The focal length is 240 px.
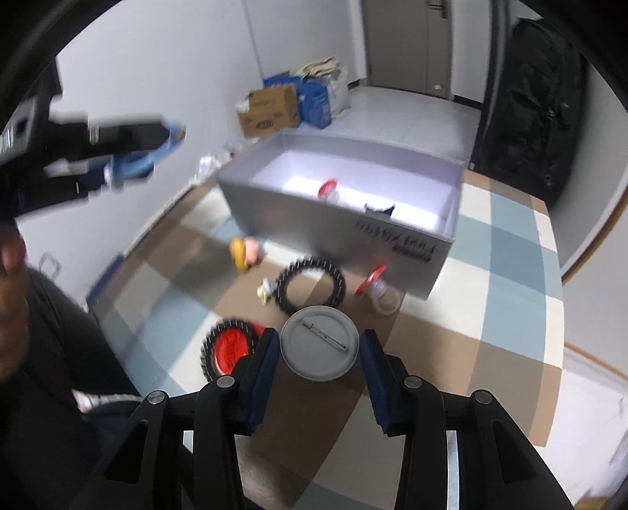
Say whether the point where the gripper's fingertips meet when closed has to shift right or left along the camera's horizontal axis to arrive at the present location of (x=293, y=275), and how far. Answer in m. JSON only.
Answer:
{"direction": "left", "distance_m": 0.022}

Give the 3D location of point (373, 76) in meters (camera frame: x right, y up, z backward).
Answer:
(0.530, 1.955, -1.785)

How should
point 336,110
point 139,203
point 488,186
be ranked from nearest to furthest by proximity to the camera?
1. point 488,186
2. point 139,203
3. point 336,110

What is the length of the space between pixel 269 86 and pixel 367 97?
101.9cm

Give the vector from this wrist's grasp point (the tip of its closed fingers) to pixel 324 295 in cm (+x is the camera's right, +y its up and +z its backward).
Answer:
(0.2, 2.0, -4.6)

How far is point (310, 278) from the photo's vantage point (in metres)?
0.186

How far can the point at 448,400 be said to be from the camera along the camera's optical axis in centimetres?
6.4

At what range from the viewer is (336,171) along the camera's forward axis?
0.757 ft

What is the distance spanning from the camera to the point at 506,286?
155mm

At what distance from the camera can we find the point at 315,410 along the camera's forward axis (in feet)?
0.422

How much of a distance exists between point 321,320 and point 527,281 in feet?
0.599

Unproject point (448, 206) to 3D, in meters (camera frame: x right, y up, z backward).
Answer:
(0.116, 0.059, -0.192)

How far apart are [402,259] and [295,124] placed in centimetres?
112.9

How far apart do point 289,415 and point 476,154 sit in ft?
3.728

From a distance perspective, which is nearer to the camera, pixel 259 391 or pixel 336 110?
pixel 259 391

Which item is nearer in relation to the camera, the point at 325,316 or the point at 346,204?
the point at 325,316

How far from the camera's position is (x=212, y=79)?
0.756 metres

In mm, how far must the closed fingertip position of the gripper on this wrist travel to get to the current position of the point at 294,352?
23

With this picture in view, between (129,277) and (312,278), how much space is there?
8.36 inches

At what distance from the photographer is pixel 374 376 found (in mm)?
82

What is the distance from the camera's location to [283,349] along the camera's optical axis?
111 mm

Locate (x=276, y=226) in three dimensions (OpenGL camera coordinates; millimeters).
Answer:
(-35, 37, -188)

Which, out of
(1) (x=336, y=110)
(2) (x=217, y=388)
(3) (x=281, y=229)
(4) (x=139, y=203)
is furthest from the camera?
(1) (x=336, y=110)

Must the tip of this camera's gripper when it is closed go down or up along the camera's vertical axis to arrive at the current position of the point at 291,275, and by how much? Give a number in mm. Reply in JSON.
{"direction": "up", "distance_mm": 34}

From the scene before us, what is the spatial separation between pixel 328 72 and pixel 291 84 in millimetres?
270

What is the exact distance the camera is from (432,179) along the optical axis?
0.184m

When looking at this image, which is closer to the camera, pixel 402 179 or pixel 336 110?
pixel 402 179
